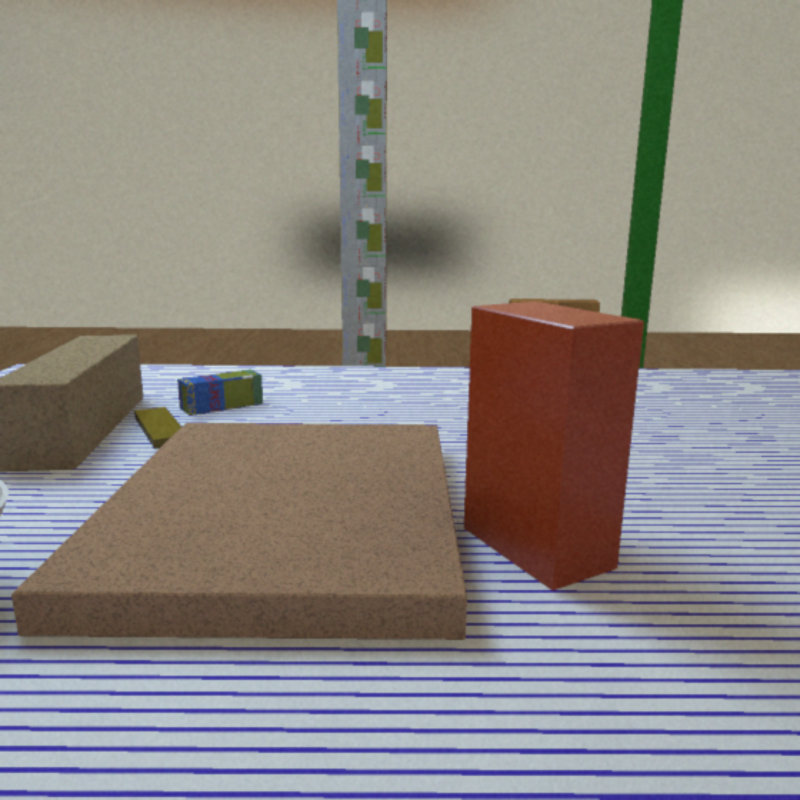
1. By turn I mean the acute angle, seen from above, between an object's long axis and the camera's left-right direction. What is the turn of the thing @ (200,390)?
35°.
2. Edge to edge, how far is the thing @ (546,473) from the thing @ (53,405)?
25.9 cm.
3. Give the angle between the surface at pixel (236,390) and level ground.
90°.
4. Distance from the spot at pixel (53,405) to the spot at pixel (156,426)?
8.9 cm.
